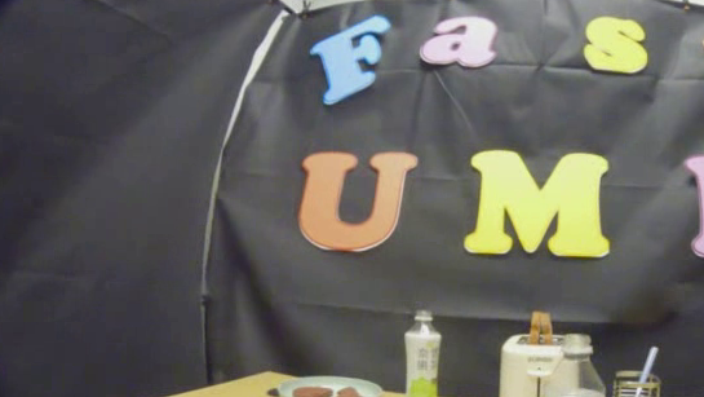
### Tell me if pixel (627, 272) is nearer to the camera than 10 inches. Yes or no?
No

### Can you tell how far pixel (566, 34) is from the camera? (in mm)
1043 millimeters

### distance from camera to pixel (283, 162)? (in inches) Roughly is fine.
48 inches

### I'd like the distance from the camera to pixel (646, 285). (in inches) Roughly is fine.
28 inches

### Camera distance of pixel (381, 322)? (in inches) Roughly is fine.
37 inches

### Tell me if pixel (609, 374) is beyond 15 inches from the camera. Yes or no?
Yes

